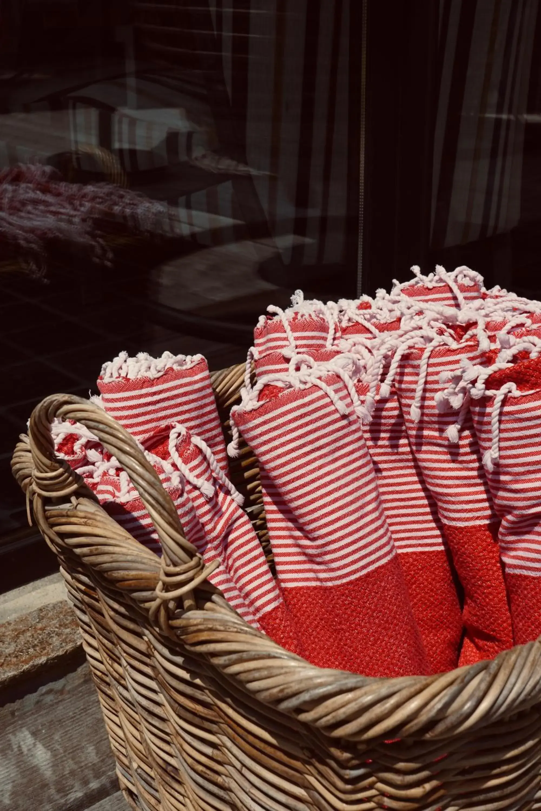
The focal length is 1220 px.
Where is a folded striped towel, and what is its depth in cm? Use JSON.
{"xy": [403, 488], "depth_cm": 122.5}
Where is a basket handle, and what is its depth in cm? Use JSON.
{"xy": [142, 478], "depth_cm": 91.7}
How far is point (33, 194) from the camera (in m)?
1.615
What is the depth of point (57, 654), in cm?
155.6
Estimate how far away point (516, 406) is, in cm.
110.0
